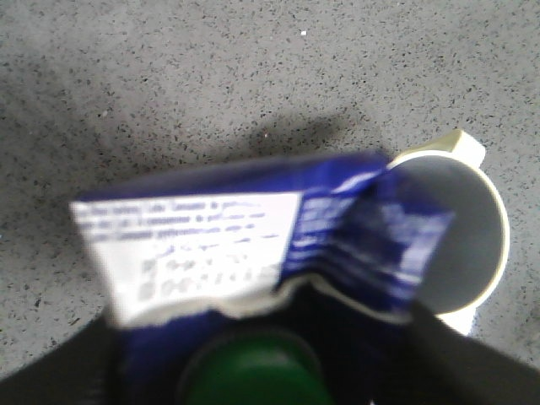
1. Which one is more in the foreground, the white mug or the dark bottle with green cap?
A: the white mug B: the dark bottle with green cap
B
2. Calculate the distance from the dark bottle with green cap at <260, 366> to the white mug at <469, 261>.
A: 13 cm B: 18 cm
B
